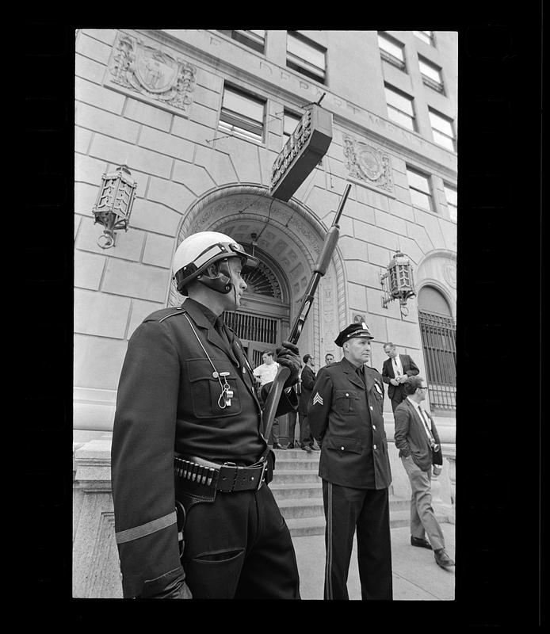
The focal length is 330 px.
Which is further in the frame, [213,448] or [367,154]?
[367,154]

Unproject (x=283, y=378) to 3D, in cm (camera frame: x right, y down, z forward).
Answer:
(5, 39, 212)

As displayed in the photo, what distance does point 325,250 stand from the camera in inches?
104

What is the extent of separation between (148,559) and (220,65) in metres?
7.64

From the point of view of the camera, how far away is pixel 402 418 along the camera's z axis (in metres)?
3.84

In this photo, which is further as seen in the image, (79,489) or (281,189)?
(281,189)

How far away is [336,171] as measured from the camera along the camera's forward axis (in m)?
7.00

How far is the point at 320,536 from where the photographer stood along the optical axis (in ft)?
11.9

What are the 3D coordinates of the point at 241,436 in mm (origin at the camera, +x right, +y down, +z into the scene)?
(-152, 539, 1515)

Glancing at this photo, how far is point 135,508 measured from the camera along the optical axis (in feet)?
3.85

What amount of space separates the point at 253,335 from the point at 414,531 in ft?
13.8

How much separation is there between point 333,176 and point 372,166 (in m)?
1.28

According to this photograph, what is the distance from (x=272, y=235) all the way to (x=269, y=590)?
19.7 feet

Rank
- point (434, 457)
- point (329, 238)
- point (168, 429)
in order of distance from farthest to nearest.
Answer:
point (434, 457) → point (329, 238) → point (168, 429)

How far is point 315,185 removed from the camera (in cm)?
666

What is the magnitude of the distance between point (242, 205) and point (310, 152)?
5.76 feet

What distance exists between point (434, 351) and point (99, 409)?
6542 millimetres

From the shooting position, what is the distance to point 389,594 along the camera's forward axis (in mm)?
2355

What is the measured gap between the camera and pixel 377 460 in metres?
2.53

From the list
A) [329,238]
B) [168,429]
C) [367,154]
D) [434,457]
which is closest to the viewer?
[168,429]

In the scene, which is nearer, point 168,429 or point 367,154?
point 168,429

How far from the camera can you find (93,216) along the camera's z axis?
4.61 m

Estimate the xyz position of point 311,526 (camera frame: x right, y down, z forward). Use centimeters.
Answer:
(39, 228, 364)
